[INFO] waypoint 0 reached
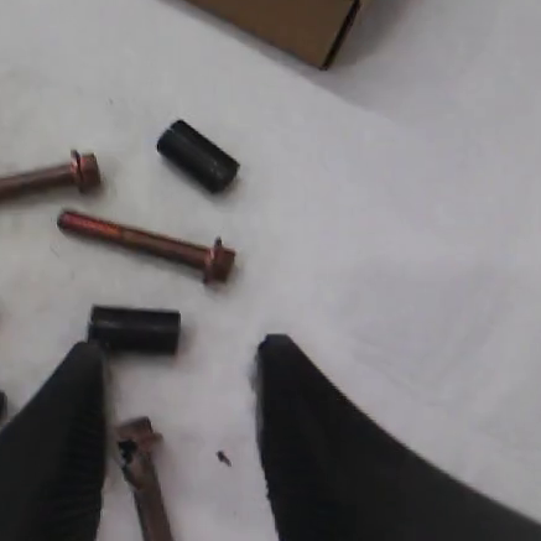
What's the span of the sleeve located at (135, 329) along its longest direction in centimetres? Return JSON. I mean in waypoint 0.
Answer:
{"estimate_cm": 3.3}
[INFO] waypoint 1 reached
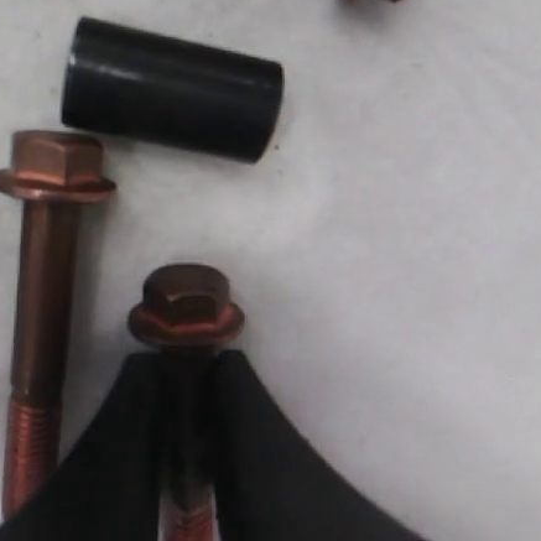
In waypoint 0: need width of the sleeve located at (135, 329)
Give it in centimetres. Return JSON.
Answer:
{"estimate_cm": 1.5}
